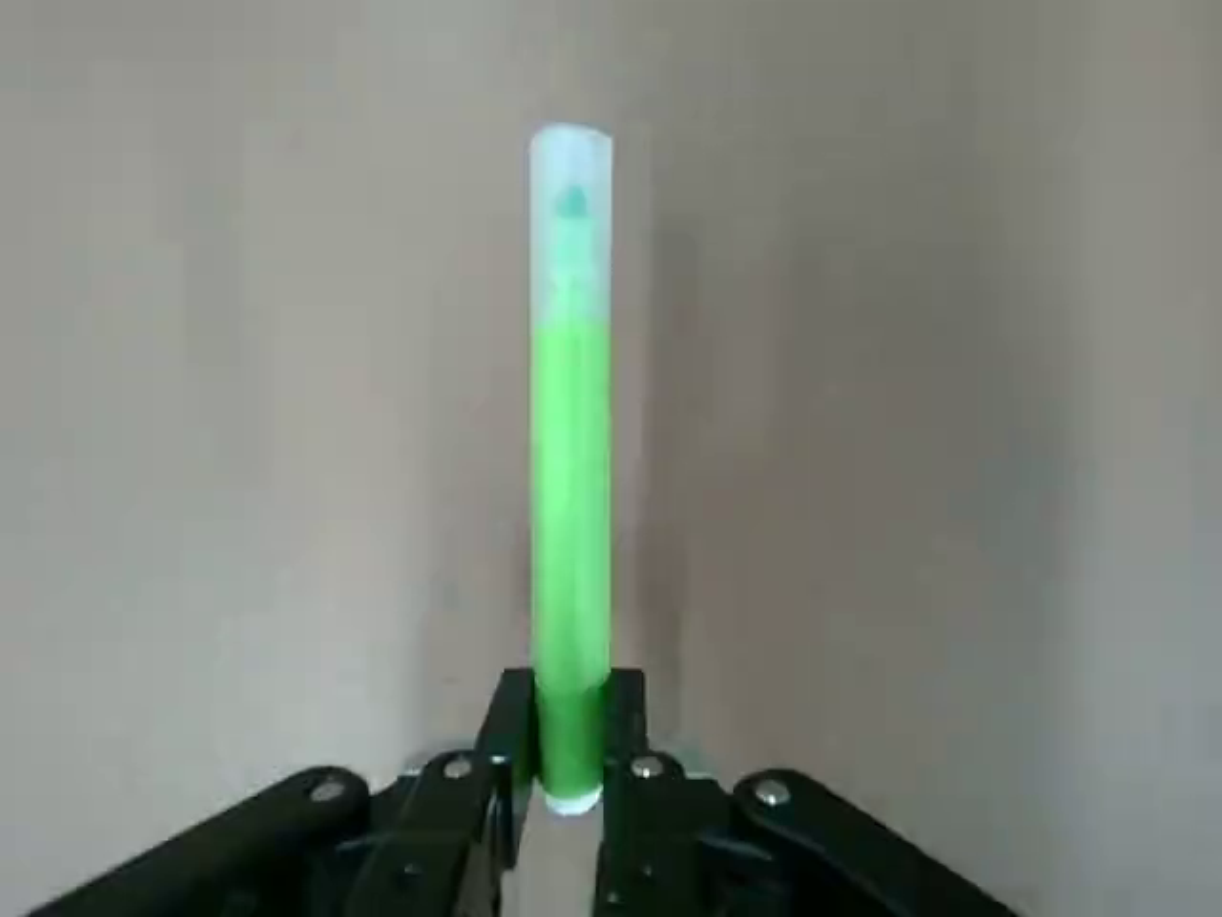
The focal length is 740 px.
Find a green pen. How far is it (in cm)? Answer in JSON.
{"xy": [569, 157], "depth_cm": 13.5}
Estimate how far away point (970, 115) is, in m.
0.251
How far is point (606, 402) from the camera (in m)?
0.143
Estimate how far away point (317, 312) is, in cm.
24.4
